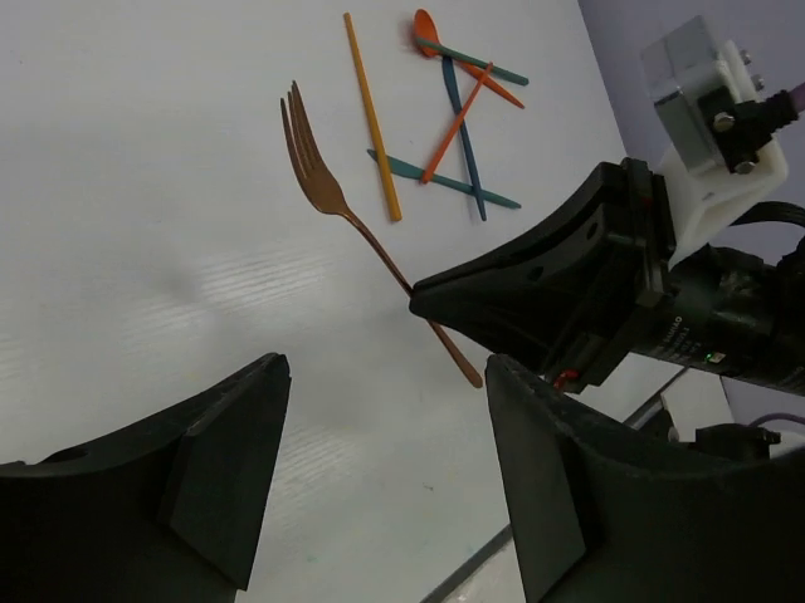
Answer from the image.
Give me the side offset to the orange spoon seen at (x=423, y=24), measured from the fingertips.
Right: 24 millimetres
Would the hand remain short of the orange stick seen at (x=459, y=118) following a 200 millimetres forward move along its axis?
Yes
sideways move needed to align with the copper fork seen at (x=320, y=185)?
Left: 32 millimetres
What distance along the pointing axis separates the jaws from the orange spoon seen at (x=423, y=24)?
Approximately 419 millimetres
